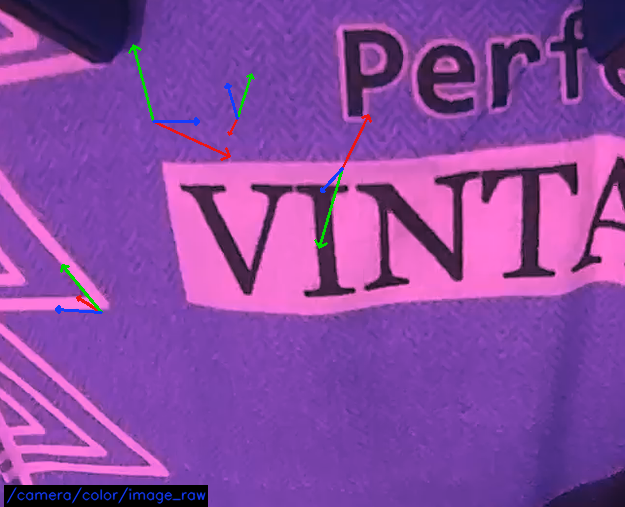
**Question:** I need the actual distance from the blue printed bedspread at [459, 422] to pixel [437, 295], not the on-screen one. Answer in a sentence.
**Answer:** The estimated distance from pixel [437, 295] to the blue printed bedspread at [459, 422] is 39mm.

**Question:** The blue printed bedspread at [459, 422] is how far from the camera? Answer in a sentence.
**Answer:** The blue printed bedspread at [459, 422] has a depth from the camera of 181mm.

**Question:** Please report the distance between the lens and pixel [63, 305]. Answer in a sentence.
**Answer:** From the look of it, pixel [63, 305] is 181mm from the camera.

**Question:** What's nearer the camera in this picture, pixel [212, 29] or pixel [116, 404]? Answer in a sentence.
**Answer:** Of pixel [116, 404] and pixel [212, 29], the one nearer the lens is pixel [212, 29].

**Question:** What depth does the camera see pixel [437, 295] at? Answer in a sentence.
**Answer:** Relative to the camera, pixel [437, 295] sits at a depth of 163mm.

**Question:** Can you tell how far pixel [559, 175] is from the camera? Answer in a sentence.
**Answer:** The scene depth at pixel [559, 175] is 145mm.

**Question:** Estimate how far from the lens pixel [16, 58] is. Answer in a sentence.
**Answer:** Relative to the camera, pixel [16, 58] sits at a depth of 150mm.

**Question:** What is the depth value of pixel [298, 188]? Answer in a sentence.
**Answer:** The z-distance from the camera to pixel [298, 188] is 156mm.

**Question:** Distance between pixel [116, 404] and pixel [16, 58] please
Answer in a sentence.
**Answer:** In the real scene, pixel [116, 404] and pixel [16, 58] are separated by 97mm, point to point.

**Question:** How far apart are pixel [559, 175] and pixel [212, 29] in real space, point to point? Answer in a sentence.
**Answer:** In the real scene, pixel [559, 175] and pixel [212, 29] are separated by 77mm, point to point.

